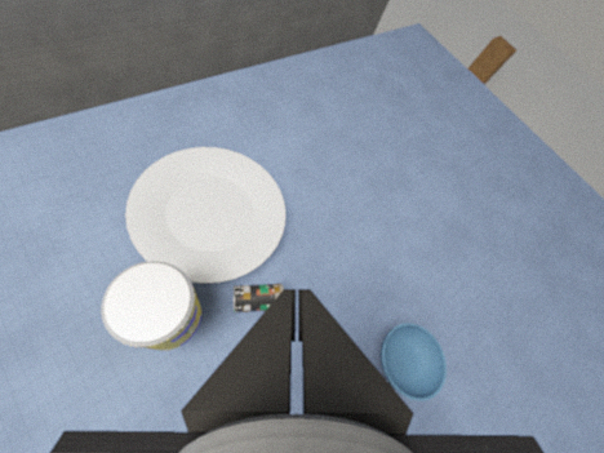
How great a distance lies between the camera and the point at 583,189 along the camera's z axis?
0.66m

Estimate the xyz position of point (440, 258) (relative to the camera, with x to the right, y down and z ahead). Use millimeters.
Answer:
(229, 54, 477)

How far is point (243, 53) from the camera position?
0.68m

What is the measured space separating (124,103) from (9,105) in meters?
0.21

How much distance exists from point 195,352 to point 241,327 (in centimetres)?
6.0

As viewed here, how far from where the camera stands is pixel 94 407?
286mm

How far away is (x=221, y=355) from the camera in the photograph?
33.5 cm

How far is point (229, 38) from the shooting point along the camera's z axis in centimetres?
62.2

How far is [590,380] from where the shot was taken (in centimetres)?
45.0

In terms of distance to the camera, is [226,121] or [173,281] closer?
[173,281]

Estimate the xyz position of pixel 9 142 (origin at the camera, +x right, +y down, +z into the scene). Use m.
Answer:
(-0.397, -0.114, 0.378)

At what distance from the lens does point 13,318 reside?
11.79 inches

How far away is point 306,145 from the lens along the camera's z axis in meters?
0.51

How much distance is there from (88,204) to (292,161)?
0.30m

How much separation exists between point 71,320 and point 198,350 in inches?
5.64

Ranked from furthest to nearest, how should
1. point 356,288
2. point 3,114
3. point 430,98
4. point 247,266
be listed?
point 430,98 → point 3,114 → point 356,288 → point 247,266

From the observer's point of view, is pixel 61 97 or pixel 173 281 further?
pixel 61 97
